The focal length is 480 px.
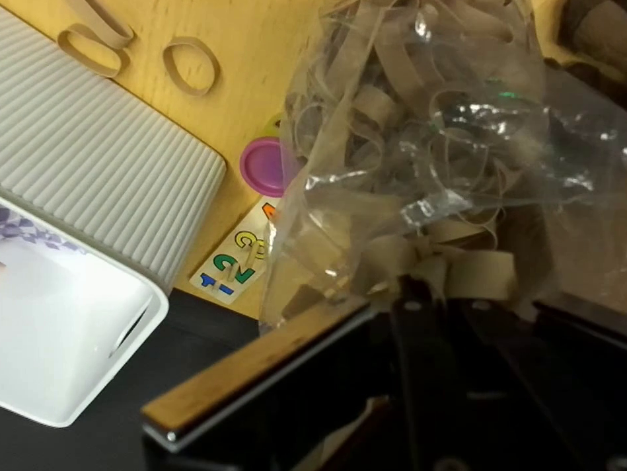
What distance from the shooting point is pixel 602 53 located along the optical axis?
277 millimetres

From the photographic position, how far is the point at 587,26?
27.9 cm

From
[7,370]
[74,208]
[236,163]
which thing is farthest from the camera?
[7,370]

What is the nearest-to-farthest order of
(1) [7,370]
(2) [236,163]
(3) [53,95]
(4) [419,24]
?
1. (4) [419,24]
2. (3) [53,95]
3. (2) [236,163]
4. (1) [7,370]

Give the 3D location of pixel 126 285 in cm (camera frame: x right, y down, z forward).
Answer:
(-20.2, 5.4, 53.8)

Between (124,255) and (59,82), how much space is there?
148 mm

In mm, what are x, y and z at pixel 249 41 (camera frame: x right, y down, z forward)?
(-46, -140, 354)

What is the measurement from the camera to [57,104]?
344 millimetres

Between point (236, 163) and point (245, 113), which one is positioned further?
point (236, 163)

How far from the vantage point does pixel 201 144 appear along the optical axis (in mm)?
413

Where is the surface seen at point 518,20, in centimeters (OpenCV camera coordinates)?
(9.4, -9.9, 21.8)

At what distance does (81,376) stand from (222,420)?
1.599 feet

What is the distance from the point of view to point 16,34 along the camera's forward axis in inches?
14.30

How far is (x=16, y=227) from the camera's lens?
1.718 ft

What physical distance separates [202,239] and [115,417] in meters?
0.22

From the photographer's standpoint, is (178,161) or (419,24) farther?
(178,161)

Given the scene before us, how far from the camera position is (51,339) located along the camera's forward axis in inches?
20.97

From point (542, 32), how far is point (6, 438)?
599mm

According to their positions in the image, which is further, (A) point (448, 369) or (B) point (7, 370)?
(B) point (7, 370)

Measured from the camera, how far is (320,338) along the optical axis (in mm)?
110

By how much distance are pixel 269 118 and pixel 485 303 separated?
0.30 m

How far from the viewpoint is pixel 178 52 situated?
14.61 inches

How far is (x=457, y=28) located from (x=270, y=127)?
0.682ft
